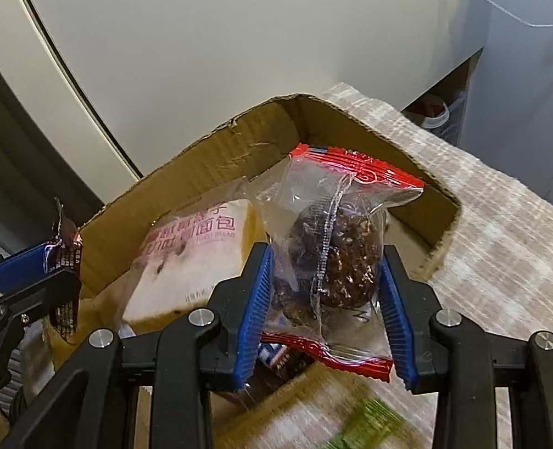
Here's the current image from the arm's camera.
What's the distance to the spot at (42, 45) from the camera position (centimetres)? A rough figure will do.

about 16 cm

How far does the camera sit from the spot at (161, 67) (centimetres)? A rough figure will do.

about 23 cm

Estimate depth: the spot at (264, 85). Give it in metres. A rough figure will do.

about 0.30 m

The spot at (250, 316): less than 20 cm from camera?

yes

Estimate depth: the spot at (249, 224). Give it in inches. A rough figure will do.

about 8 in

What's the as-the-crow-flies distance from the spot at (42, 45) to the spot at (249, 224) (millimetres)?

about 184 mm

